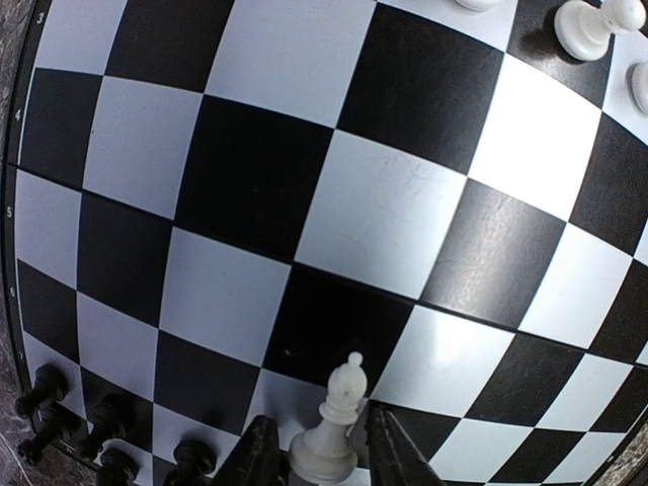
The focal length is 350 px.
- the board at 385,203 range from camera: 76 mm
- pixel 137,329 camera depth: 92 mm
- the white bishop at 336,410 camera range: 81 mm
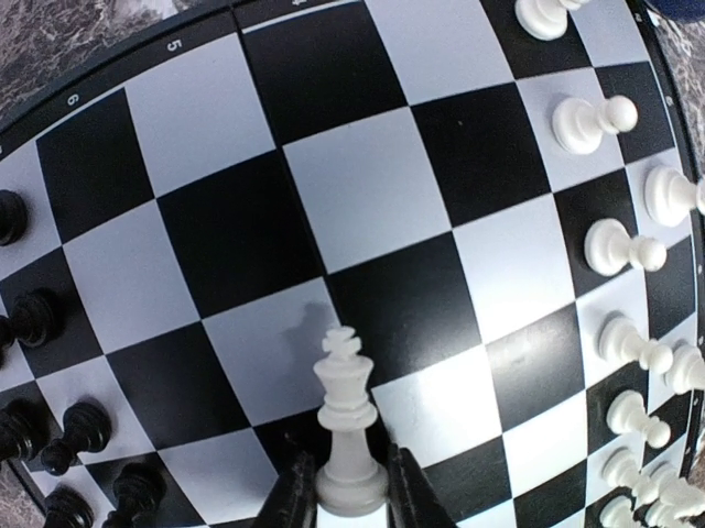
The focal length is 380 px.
- pixel 641,127 range from camera: 89 mm
- the cream-white king at 350,422 camera depth: 80 mm
- pixel 421,457 camera range: 97 mm
